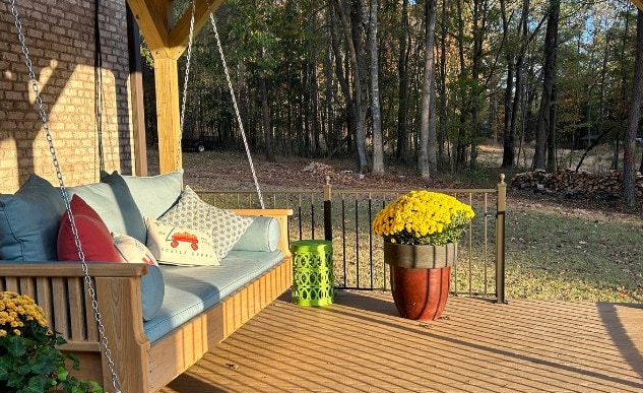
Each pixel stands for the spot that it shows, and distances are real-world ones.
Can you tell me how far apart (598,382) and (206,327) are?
196cm

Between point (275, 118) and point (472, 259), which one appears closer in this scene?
point (472, 259)

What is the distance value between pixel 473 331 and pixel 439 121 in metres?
12.9

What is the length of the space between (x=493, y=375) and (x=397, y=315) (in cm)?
119

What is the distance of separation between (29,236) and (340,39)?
1587 centimetres

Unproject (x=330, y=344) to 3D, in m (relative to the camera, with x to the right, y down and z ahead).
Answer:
(0.05, 0.89, 3.96)

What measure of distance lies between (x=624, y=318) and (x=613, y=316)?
0.07 meters

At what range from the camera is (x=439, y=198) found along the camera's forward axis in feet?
14.6

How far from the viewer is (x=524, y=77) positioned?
773 inches

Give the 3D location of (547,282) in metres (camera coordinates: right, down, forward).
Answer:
(2.06, 0.79, 6.18)

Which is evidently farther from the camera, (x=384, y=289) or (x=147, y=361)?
(x=384, y=289)

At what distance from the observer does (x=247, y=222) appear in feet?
14.0

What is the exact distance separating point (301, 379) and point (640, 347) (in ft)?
6.50

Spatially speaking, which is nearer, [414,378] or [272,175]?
[414,378]

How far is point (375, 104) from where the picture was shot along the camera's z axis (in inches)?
493

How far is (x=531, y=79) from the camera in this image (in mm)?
19865

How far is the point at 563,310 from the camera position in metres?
4.72

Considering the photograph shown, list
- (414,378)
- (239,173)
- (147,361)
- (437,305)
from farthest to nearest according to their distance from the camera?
1. (239,173)
2. (437,305)
3. (414,378)
4. (147,361)

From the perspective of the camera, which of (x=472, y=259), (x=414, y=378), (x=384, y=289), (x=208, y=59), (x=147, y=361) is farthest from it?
(x=208, y=59)

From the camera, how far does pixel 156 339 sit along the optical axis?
8.55 feet

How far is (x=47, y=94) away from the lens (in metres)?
5.16

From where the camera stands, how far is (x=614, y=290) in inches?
235

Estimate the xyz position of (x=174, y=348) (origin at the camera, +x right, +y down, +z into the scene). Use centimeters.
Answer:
(-61, 63, 269)
